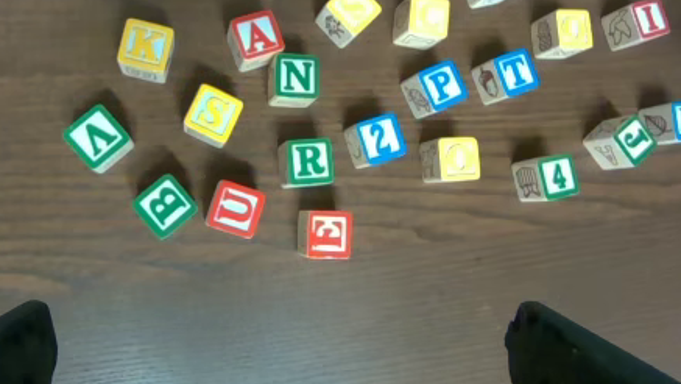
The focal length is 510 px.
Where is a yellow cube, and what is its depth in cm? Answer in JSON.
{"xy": [208, 122], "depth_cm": 32.3}
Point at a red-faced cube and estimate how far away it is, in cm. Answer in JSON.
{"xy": [236, 205], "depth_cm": 31.9}
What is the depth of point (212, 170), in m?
0.349
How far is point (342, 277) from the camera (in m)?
0.358
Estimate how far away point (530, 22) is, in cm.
41.1
